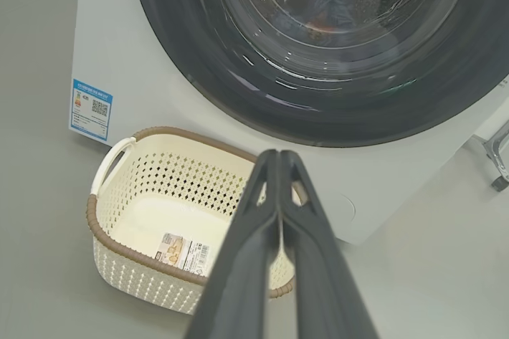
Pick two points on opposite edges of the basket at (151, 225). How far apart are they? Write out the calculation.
Actual span ≈ 23.9 cm
Endpoints: (125, 292), (189, 132)
Apparent span = √((189 - 125)² + (292 - 132)²) = 172 px
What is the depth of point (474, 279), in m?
0.809
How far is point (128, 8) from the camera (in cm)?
47.3
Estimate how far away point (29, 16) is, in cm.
81.3
